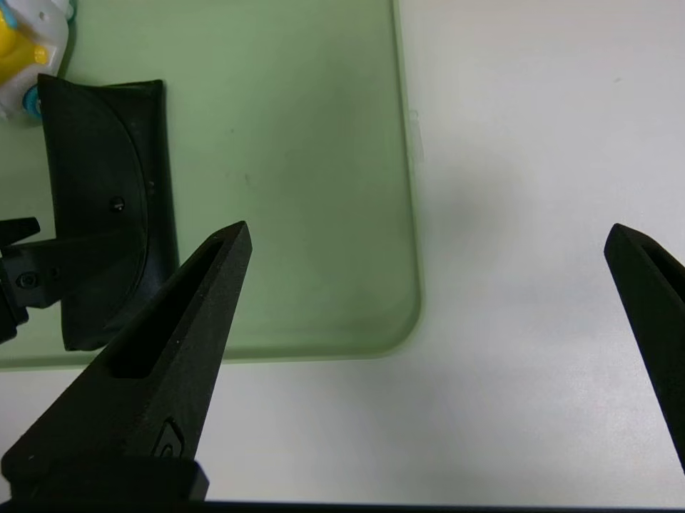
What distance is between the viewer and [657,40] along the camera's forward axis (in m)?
0.223

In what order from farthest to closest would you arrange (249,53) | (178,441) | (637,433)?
(249,53) > (637,433) > (178,441)

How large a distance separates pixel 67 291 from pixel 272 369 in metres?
0.125

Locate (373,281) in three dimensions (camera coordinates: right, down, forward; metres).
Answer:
(0.019, 0.015, 0.275)

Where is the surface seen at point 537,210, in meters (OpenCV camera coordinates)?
(0.107, -0.025, 0.245)

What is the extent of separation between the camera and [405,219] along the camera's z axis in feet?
0.878

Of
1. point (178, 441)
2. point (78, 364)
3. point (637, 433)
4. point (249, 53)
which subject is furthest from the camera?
point (78, 364)

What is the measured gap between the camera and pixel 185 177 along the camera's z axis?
0.314 meters

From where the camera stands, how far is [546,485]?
0.809 feet

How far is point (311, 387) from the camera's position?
291 millimetres

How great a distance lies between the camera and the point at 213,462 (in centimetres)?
31.6

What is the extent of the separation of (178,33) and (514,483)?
0.347m

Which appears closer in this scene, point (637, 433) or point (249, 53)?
point (637, 433)

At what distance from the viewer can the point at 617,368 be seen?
0.233m

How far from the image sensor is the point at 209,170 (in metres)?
0.308

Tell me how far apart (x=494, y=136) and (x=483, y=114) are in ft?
0.046

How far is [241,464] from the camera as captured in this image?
30.9cm

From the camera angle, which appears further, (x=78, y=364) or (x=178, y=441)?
(x=78, y=364)

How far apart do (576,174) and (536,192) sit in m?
0.023

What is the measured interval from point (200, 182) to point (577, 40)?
239mm

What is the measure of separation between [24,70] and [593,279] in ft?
1.211

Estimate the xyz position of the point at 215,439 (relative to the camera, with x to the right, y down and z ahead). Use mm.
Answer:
(-84, 122, 315)
